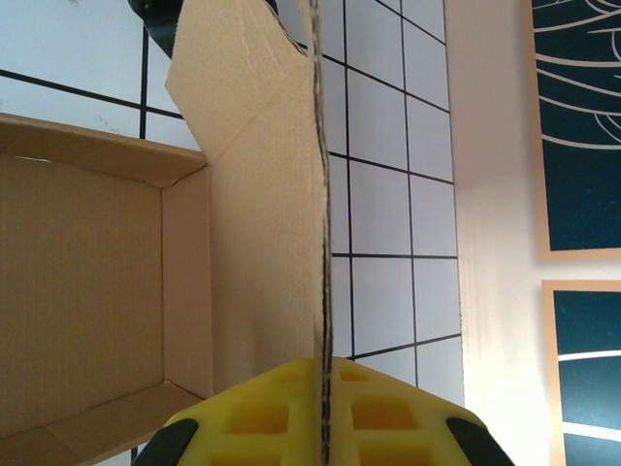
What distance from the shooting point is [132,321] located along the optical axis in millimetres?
246

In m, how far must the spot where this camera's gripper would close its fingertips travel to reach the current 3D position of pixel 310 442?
0.04

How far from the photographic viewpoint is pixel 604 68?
1.287 ft

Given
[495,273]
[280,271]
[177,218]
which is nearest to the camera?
[280,271]

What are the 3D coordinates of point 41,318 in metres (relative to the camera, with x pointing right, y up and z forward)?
(-0.151, -0.046, 0.213)

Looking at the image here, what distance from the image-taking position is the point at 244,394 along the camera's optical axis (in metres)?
0.07

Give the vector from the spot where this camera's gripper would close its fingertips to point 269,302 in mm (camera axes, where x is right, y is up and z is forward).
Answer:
(-19, 8, 61)

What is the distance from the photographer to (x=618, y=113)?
15.03 inches

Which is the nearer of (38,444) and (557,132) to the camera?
(38,444)

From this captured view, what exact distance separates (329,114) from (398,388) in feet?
1.13

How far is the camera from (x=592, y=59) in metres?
0.40

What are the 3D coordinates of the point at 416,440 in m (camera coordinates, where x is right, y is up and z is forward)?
(0.016, -0.031, 0.057)

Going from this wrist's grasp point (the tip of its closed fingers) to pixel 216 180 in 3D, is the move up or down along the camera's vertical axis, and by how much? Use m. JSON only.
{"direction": "up", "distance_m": 0.064}

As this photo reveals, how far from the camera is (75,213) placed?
0.23 m

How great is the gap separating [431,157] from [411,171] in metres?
0.05

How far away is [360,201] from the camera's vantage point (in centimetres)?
39.8

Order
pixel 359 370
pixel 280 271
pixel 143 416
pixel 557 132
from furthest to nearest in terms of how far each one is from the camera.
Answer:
pixel 557 132 → pixel 143 416 → pixel 280 271 → pixel 359 370

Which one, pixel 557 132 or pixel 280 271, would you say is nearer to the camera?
pixel 280 271

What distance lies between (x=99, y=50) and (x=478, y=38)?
1.510ft

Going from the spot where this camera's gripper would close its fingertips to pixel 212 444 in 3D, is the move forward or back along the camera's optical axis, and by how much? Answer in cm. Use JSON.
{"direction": "back", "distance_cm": 3.6}

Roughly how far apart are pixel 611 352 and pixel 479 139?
0.914 ft

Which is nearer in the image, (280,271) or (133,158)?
(280,271)

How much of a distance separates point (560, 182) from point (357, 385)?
444mm

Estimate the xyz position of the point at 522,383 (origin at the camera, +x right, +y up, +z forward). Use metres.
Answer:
(0.244, -0.169, 0.437)

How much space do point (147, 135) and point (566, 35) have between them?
45.4 centimetres

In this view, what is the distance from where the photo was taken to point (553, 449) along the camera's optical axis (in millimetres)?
409

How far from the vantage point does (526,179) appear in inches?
17.53
